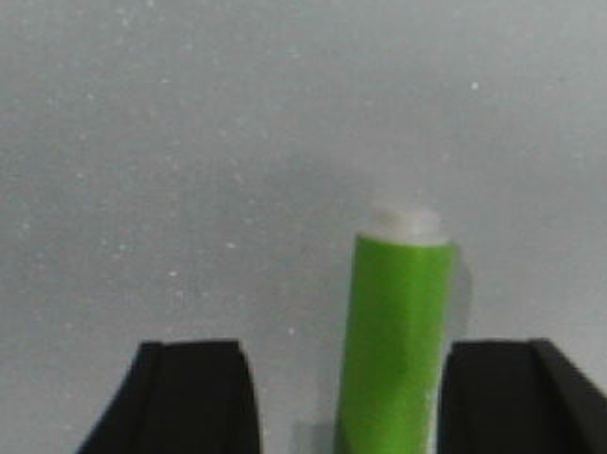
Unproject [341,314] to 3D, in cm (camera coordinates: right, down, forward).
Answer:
(0.6, 1.5, 16.0)

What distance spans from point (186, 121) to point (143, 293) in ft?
0.101

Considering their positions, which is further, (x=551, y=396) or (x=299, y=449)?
(x=299, y=449)

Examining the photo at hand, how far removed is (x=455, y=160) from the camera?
156 millimetres

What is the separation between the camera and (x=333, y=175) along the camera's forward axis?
158mm

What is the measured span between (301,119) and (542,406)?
7.4 cm

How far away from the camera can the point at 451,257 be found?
0.155 m

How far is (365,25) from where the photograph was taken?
15.5cm

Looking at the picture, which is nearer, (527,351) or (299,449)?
(527,351)

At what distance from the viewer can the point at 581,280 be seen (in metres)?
0.157

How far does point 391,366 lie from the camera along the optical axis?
15.0 centimetres

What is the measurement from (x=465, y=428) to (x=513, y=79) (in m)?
0.075

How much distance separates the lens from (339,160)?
15.7cm

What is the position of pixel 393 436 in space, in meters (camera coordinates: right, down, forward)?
(0.015, 0.034, 0.152)

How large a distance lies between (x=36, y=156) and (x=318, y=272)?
5.2 centimetres

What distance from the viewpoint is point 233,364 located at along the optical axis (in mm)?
108

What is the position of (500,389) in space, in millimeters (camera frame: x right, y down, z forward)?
(22, 18, 102)

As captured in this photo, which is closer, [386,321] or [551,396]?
[551,396]

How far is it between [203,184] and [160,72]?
21 mm

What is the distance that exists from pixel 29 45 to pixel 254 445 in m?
0.084

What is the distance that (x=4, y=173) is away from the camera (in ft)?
0.527
